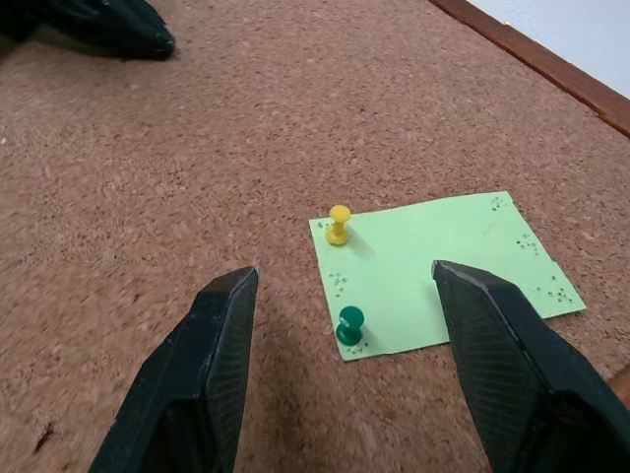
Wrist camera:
What is the direct line distance between the yellow pushpin at (340,223) and the green pushpin at (349,326) in inches? Answer: 1.4
Would you say the green note at (409,281) is behind the point at (390,33), depth-wise, from the camera's view? Answer: no
How far does the green pushpin at (349,326) lie from the point of view of this shot in inches? Answer: 4.2
